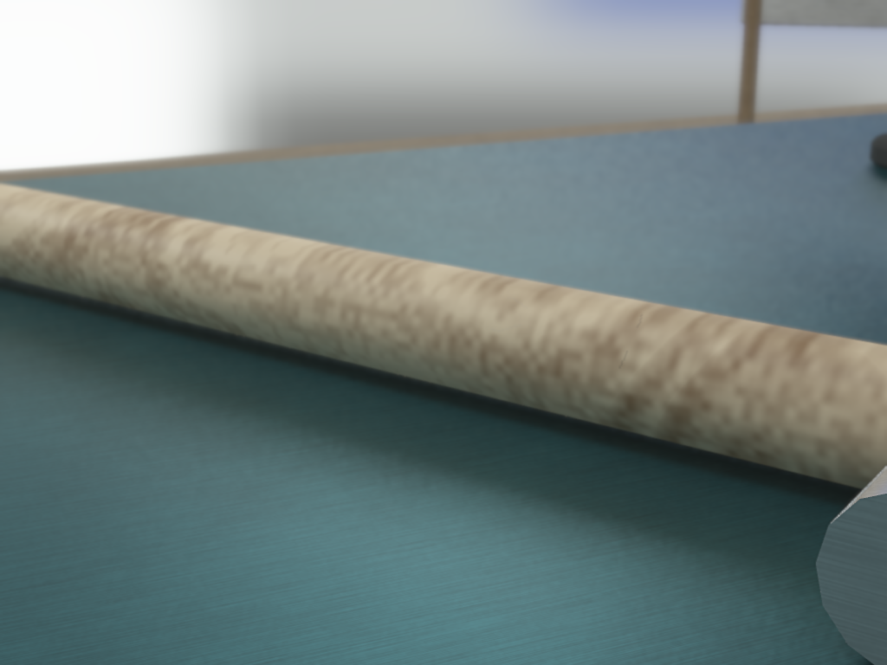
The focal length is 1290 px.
Question: Say which is more distant from the camera: the surface at x=806, y=457 or the surface at x=494, y=309.
Answer: the surface at x=494, y=309

Question: distance camera the surface at x=210, y=653
Answer: about 17.4 centimetres

Question: If I'm looking through this camera, how far away is the surface at x=299, y=274?
Answer: about 27.7 centimetres

Question: which one is more distant the surface at x=728, y=453 or the surface at x=278, y=274
Answer: the surface at x=278, y=274

